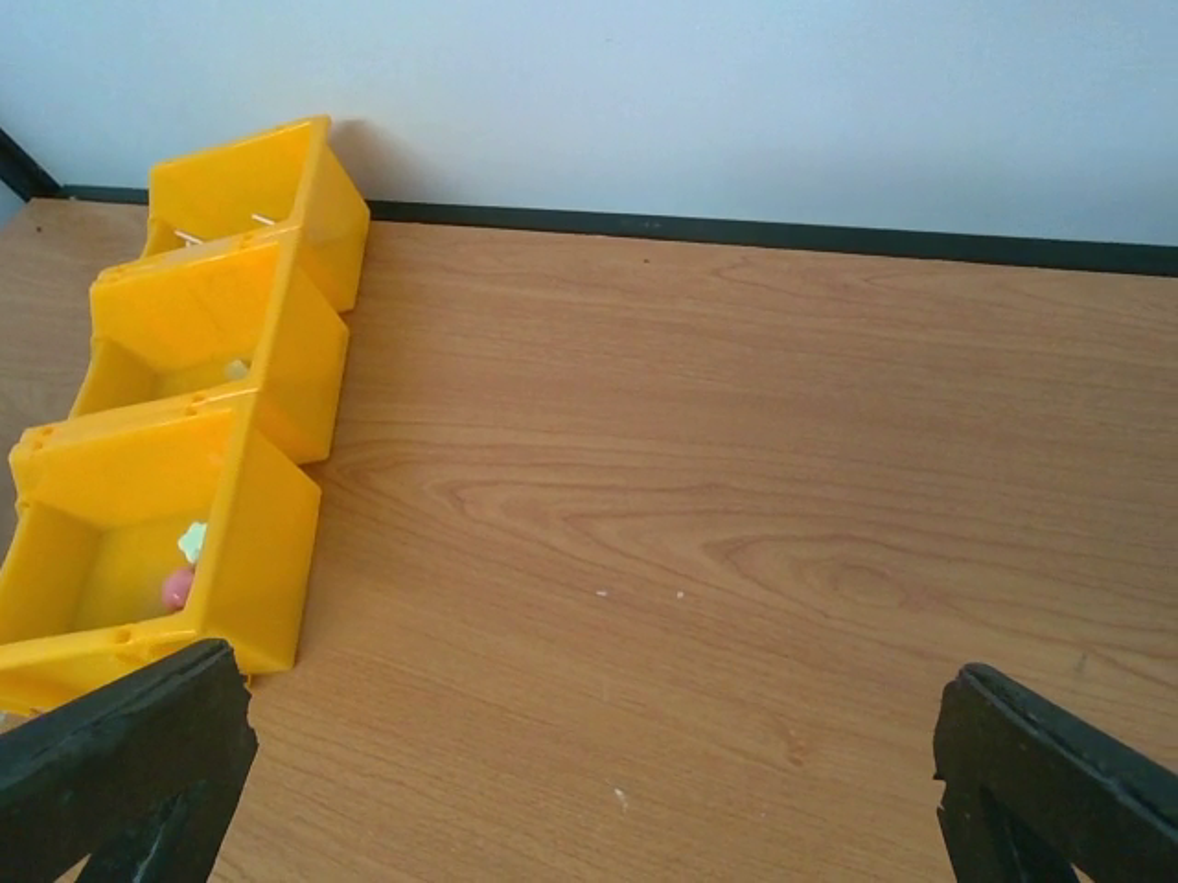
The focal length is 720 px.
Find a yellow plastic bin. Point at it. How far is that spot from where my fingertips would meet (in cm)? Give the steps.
Where the fingertips would meet: pixel (598, 695), depth ≈ 9.5 cm
Yellow plastic bin: pixel (280, 179), depth ≈ 50.0 cm
Forward = object depth - fingertip depth = 50.0 - 9.5 = 40.5 cm
Right of the fingertips ≈ -21.7 cm
Down from the fingertips ≈ -21.6 cm
Distance = sqrt(forward^2 + right^2 + down^2) = sqrt(40.5^2 + (-21.7)^2 + (-21.6)^2) = 50.8 cm
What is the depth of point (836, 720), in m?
0.273
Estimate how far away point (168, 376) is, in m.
0.482
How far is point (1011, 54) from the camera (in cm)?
32.2
